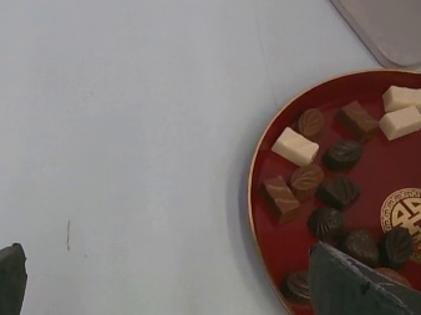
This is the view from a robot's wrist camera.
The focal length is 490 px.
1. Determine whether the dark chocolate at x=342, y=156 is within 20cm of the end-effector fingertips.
nope
